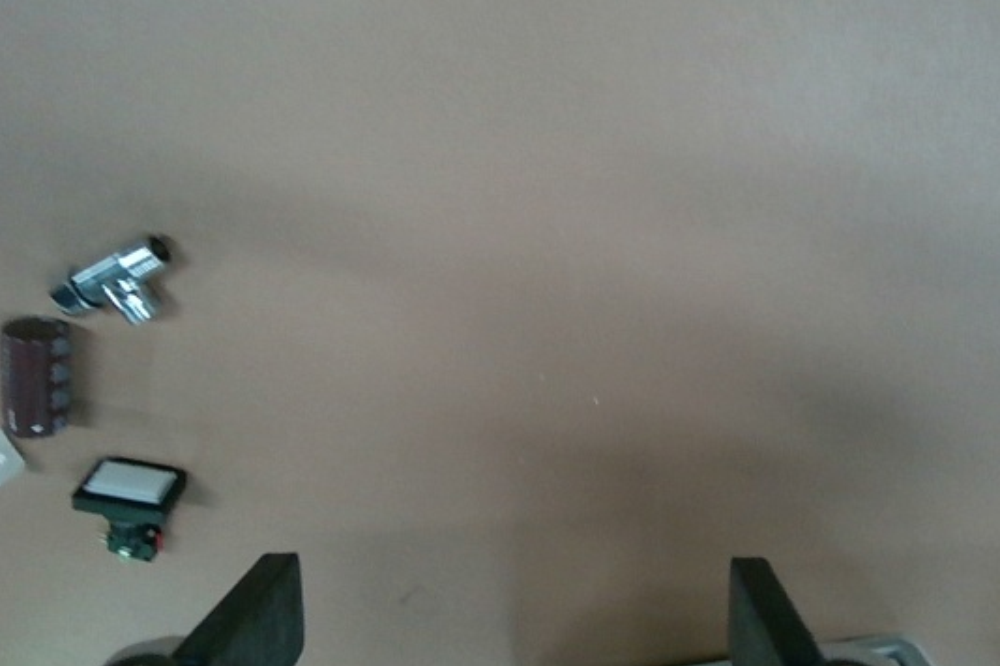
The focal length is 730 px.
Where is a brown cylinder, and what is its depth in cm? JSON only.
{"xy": [36, 343], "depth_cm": 37.2}
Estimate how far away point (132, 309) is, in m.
0.38
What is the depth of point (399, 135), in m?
0.37
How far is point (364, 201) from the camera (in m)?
0.38
